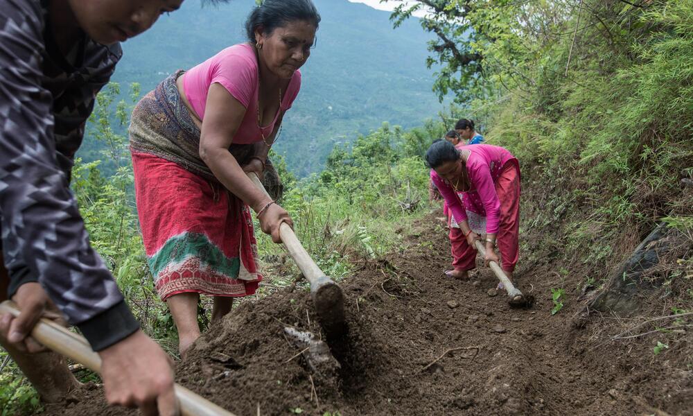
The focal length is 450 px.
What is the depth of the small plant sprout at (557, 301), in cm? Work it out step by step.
Edges: (554, 288), (554, 314)
Physical span ≈ 20.7 cm
Span in the image = 314 - 288 = 26 px
Distance = focal length · physical span / span in the image = 450 · 20.7 / 26 = 358.3 cm
